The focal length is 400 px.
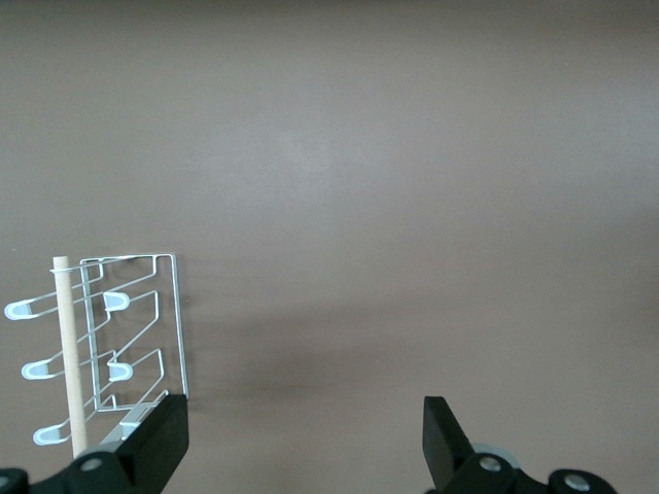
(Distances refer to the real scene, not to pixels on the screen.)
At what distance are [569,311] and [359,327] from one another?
337 mm

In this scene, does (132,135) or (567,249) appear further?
(567,249)

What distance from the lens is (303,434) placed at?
623mm

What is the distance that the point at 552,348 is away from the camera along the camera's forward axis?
2.083ft

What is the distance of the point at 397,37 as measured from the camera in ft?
1.878

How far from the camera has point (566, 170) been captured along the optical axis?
60.8 cm

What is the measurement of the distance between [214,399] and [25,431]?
0.285 m

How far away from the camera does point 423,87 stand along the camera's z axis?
1.909 ft

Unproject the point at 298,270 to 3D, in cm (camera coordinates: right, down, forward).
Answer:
(-5.2, 2.8, 59.7)

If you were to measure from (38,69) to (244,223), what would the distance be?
1.150 feet

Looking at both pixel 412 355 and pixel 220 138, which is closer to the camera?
pixel 220 138

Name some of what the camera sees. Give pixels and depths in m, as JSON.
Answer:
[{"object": "pale wooden dowel", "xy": [70, 351], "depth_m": 0.420}, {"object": "rack", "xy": [113, 340], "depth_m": 0.590}]

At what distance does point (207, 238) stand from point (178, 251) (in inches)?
1.84

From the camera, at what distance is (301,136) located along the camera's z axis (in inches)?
22.75

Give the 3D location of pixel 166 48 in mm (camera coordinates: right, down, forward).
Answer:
(-233, -284, 555)

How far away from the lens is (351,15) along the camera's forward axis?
566 mm

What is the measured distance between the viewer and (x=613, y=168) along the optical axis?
61.2cm
